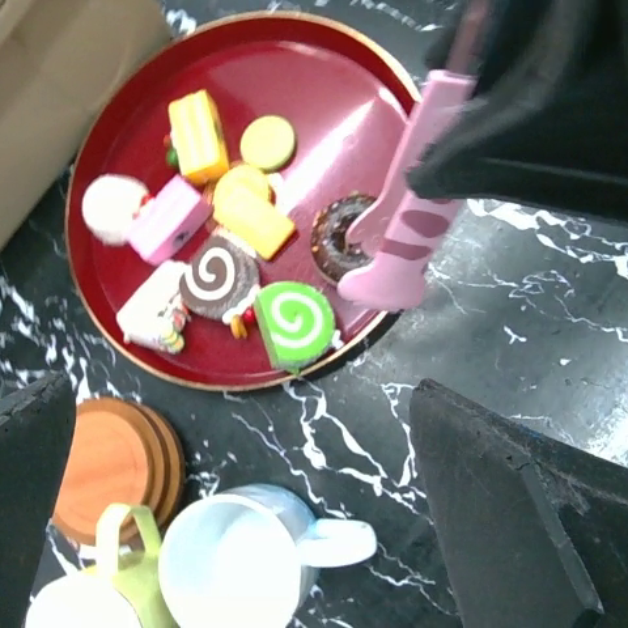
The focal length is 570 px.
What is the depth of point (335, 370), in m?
0.415
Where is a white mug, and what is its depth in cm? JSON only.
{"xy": [249, 546], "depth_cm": 35.6}
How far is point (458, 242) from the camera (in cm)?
40.2
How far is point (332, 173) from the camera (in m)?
0.436
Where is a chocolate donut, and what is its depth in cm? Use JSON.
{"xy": [338, 255], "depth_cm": 39.4}
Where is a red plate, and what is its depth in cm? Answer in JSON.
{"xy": [288, 64], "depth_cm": 46.3}
